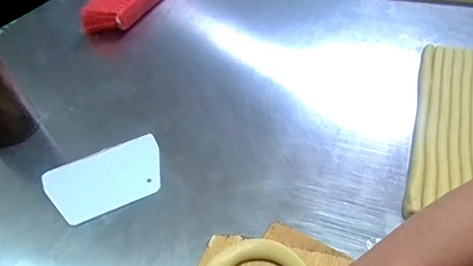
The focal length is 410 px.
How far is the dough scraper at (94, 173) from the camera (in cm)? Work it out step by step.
Edge pixels: (45, 195), (159, 152)
Real size ~ 16.5 cm
Size in the image = sqrt((159 - 45)**2 + (195 - 152)**2) = 122 px
Depth = focal length * real size / size in the image = 410 * 16.5 / 122 = 55.5 cm
